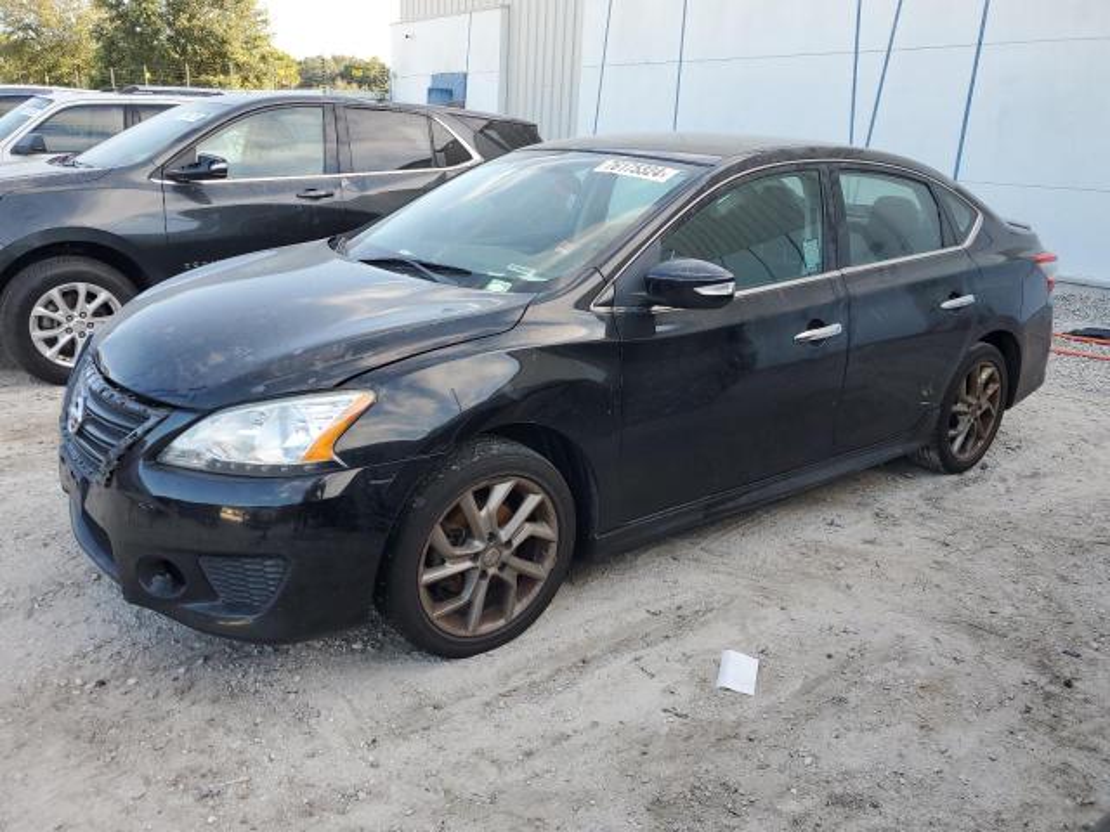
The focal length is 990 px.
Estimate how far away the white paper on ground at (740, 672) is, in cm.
320.6
